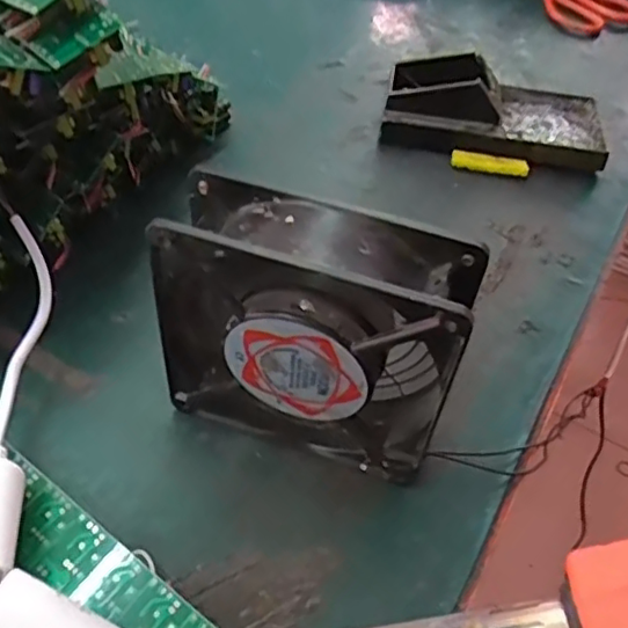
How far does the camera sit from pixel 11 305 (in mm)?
363

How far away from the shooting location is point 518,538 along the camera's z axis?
3.489ft

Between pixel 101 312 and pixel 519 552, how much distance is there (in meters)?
0.906

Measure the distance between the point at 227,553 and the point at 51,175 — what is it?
21.9 centimetres

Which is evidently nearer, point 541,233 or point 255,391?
point 255,391

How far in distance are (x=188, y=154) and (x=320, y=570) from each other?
29.4 cm

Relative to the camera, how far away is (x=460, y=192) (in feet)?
1.487

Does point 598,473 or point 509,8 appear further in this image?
point 598,473

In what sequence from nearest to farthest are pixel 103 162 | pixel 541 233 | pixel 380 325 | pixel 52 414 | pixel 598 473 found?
1. pixel 380 325
2. pixel 52 414
3. pixel 103 162
4. pixel 541 233
5. pixel 598 473

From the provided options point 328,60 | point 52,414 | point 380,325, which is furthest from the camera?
point 328,60

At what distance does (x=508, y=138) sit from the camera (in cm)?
48.2

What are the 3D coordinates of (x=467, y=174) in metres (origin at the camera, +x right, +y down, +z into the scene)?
(0.107, -0.098, 0.468)

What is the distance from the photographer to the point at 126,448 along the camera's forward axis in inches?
12.26

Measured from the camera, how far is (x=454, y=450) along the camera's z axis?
309 mm

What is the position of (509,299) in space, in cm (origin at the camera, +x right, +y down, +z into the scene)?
(11.5, -0.9, 39.3)

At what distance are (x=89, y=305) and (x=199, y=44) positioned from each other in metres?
0.315

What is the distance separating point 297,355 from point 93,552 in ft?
0.361

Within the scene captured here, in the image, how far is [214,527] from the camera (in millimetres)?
287

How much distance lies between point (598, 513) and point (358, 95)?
3.143 feet

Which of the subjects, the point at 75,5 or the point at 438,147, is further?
the point at 438,147

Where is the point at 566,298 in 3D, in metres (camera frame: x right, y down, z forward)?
(0.148, -0.009, 0.395)

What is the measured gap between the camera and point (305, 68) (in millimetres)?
555

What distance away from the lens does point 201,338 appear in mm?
304
